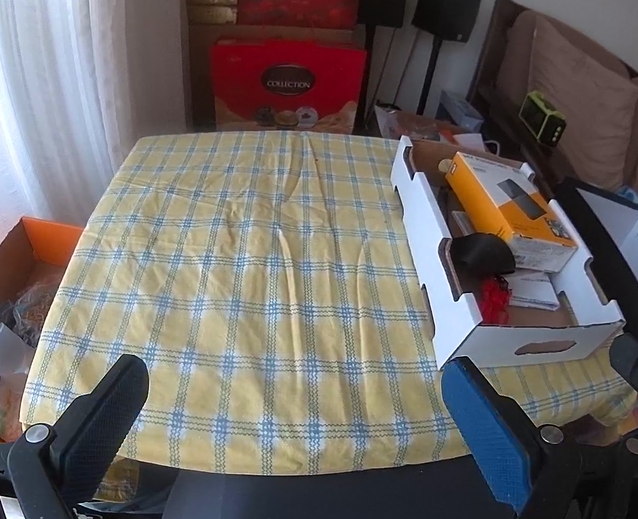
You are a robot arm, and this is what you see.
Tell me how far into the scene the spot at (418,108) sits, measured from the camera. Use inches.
43.5 inches
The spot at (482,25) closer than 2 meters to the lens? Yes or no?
yes
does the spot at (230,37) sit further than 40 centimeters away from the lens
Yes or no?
yes
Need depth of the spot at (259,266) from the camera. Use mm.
293 millimeters
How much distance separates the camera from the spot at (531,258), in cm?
29.5 centimeters
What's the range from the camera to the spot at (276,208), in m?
0.351 meters
